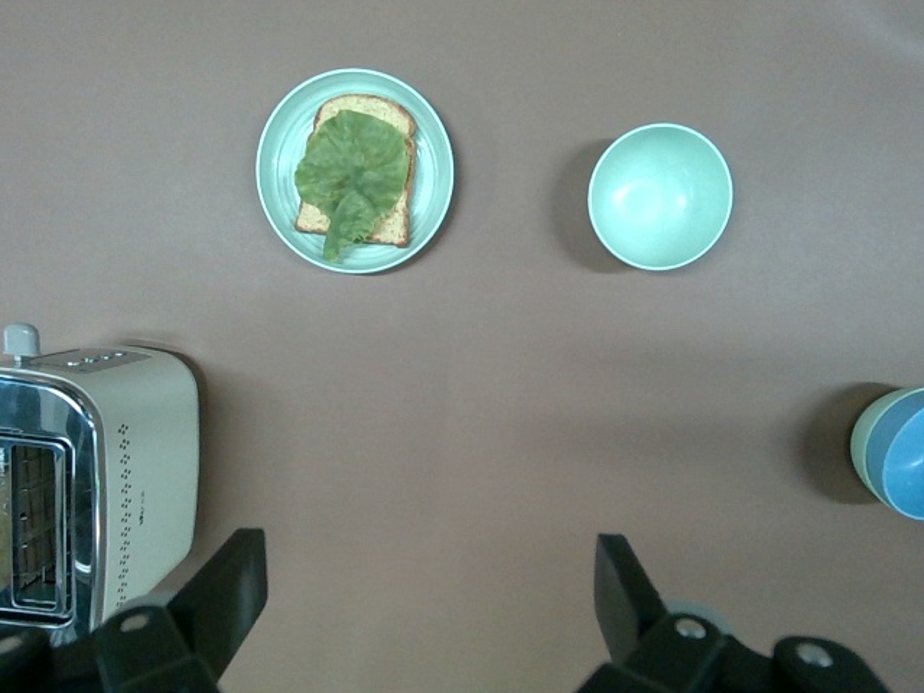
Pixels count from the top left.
Looking at the green plate @ <290, 123> and the green bowl @ <659, 198>, which would measure shorter in length if you took a ruler to it? green bowl
Down or up in the picture: which way must the green plate @ <290, 123> go to end up at the blue bowl @ <887, 441>? down
in this photo, which way does the blue bowl @ <887, 441> have to slide to end up at the green bowl @ <659, 198>: right or left? left
With respect to the image's vertical axis, is the green bowl @ <659, 198> displaced down or up from the blue bowl @ <887, 441>? up
